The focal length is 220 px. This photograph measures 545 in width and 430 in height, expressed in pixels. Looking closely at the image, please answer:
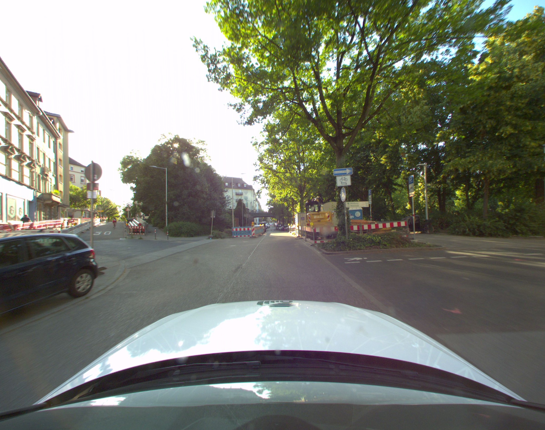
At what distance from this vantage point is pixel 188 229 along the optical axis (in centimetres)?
2274

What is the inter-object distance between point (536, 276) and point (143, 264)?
11426mm

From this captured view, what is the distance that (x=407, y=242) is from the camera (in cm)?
974

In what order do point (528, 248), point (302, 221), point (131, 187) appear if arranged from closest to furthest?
point (528, 248)
point (302, 221)
point (131, 187)

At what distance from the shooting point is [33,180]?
2821 cm

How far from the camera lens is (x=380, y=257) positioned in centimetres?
773

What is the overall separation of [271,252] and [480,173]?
12185 millimetres

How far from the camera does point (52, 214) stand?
35557 millimetres

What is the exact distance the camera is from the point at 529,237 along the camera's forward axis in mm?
11985

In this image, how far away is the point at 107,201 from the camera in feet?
257

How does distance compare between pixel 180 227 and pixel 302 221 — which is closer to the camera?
pixel 302 221

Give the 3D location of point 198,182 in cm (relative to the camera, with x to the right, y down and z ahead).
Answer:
(-927, -400, 2708)

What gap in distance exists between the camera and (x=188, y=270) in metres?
6.93

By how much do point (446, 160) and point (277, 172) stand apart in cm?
1472

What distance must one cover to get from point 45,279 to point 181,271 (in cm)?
312

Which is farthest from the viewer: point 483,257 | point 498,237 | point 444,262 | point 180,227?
point 180,227

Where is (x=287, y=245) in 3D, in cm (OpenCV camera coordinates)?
(84, 174, 1260)

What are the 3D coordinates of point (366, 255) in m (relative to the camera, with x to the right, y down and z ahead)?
(3.50, 1.50, 8.14)

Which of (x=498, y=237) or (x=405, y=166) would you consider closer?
(x=498, y=237)

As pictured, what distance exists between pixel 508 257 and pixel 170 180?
2696 cm

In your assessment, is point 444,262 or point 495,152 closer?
point 444,262

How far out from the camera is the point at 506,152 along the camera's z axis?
12.0m

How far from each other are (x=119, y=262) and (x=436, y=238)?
599 inches
